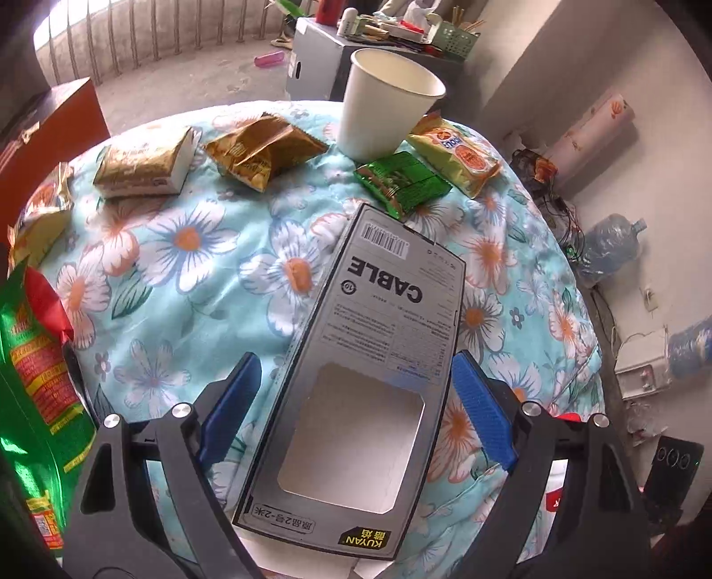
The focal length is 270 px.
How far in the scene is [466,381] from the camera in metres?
0.096

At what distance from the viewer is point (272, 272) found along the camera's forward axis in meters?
0.151

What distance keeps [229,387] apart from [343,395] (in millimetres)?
54

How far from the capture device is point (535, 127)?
1167 mm

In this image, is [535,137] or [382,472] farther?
[535,137]

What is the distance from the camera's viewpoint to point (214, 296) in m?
0.134

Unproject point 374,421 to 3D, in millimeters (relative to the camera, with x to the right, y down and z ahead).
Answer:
(8, 65, 117)

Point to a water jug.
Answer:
(610, 245)

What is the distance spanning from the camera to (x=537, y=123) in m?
1.146

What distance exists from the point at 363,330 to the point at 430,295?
0.046 m

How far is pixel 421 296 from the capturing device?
15.0 centimetres

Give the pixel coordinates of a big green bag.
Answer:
(27, 379)

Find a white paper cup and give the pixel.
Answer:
(387, 112)

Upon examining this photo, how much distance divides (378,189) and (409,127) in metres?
0.057

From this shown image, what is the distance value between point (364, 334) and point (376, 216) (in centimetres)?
7.1

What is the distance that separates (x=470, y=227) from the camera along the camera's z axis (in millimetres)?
215

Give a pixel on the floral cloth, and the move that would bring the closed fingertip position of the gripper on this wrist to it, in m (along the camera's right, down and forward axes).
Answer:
(192, 285), offset (-0.091, -0.033, 0.000)

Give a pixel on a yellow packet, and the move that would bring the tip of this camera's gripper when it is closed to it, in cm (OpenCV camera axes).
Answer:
[454,152], offset (9.7, -16.6, 11.0)

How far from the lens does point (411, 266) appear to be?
0.509ft

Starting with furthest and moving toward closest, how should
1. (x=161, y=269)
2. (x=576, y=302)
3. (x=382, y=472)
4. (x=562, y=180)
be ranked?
(x=562, y=180)
(x=576, y=302)
(x=161, y=269)
(x=382, y=472)

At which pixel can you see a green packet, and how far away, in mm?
(403, 185), 196 mm

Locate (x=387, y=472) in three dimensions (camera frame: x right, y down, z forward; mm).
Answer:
(14, 90, 107)

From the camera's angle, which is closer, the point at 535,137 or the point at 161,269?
the point at 161,269
